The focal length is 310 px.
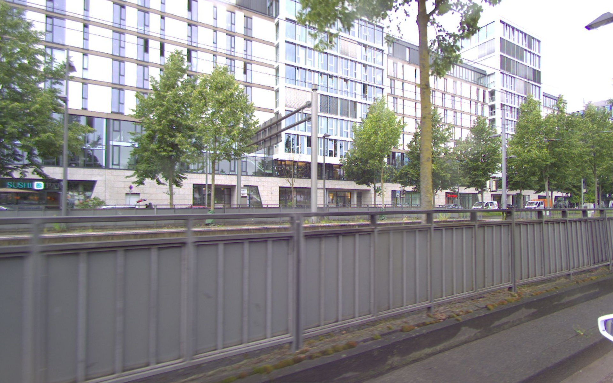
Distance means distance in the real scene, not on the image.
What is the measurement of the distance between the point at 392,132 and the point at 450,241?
50.3 feet

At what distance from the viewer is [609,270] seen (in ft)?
16.0

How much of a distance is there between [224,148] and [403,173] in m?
30.3

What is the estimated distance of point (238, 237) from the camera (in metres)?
11.0

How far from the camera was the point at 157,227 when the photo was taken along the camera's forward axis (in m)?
11.4

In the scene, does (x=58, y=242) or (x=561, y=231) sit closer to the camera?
(x=561, y=231)

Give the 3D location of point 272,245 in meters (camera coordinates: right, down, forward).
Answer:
(-1.04, 1.42, 8.88)

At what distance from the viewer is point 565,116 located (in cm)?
2693

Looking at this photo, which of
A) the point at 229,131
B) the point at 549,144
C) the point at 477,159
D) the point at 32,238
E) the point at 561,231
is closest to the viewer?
the point at 561,231

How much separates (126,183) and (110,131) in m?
7.03

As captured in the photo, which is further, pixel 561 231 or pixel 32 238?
pixel 32 238

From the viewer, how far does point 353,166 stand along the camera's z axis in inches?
1287

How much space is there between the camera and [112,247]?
8605mm

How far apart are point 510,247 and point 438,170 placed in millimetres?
34569

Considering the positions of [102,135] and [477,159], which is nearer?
[102,135]

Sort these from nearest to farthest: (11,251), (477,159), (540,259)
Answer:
(540,259)
(11,251)
(477,159)

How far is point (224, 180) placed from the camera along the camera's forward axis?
38.7 metres

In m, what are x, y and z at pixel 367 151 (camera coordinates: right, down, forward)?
(3.44, -2.41, 18.58)

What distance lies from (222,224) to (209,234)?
1971 millimetres

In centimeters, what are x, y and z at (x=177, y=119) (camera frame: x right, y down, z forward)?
(-913, -496, 2183)

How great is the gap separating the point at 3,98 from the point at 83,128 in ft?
12.9

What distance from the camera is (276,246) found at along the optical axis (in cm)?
891

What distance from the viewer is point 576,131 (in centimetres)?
2816
